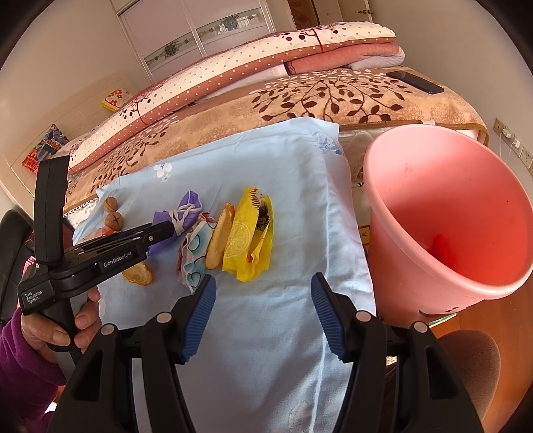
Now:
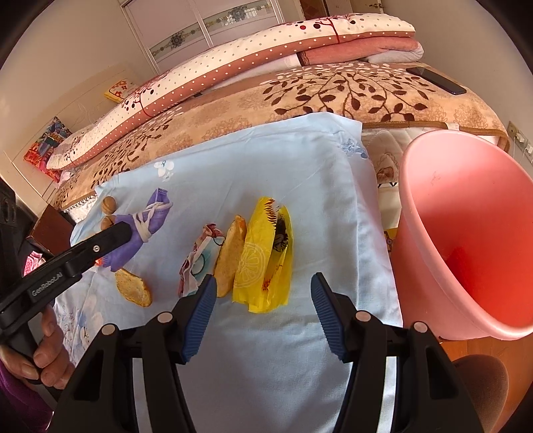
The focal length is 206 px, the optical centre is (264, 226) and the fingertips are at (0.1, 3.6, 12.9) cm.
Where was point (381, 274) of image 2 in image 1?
[349, 244]
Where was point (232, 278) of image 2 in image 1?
[222, 252]
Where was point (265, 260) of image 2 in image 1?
[250, 235]
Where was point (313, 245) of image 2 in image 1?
[291, 225]
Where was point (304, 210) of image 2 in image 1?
[285, 198]
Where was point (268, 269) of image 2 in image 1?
[253, 242]
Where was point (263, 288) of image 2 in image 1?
[248, 260]
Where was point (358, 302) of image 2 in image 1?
[329, 266]
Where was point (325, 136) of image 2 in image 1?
[304, 137]
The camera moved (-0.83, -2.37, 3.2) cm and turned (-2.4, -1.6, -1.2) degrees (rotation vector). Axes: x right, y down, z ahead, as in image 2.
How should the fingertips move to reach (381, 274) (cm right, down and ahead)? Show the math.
In image 1: (349, 244)
Lens distortion: too large to triangulate
Depth ≈ 12.3 cm
Right of the camera ≈ 8.1 cm
Down from the camera ≈ 3.4 cm
Offset = (right, down, depth) - fingertips = (8.1, 3.4, 12.3) - (0.1, 3.6, 12.9) = (8.0, -0.2, -0.6) cm
If I closed now, would that point be between the fingertips? no
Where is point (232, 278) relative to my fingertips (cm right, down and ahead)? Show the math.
In image 1: (222, 252)
Lens distortion: small
With the camera's turn undone = (222, 252) rotated by (2.4, 1.6, 1.2) degrees = (228, 242)
Parallax in y = 242 - 278 = -36 px
Pixels from centre = 242 - 226 = 16 px
Depth = (focal length × move down - pixels from centre × move ahead) / parallax = (206 × (-2.37) - 16 × 3.2) / (-36) = (-488.22 - 51.2) / (-36) = -539.42 / (-36) = 15.0 cm
Right of the camera ≈ -2.5 cm
Down from the camera ≈ 4.0 cm
Offset = (right, down, depth) - fingertips = (-2.5, 4.0, 15.0) - (0.1, 3.6, 12.9) = (-2.6, 0.4, 2.1) cm
If I closed now, would that point be between the fingertips? no
